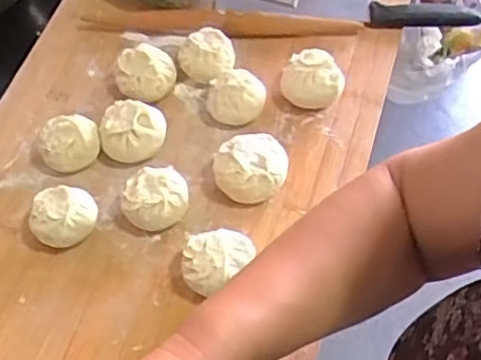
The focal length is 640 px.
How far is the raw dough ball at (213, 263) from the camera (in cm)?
57.3
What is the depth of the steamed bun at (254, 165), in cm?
61.9
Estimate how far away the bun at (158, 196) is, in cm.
60.6
